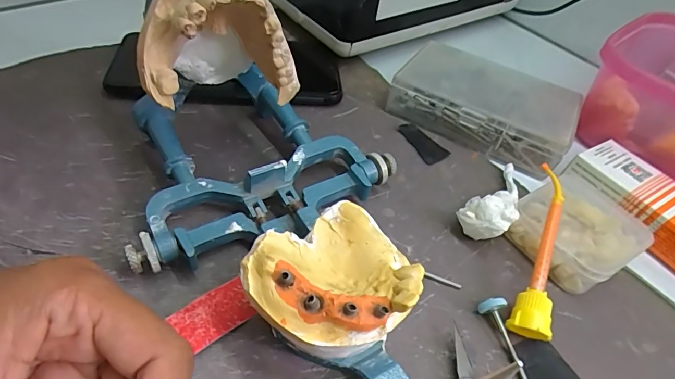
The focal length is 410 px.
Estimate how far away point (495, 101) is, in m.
0.269
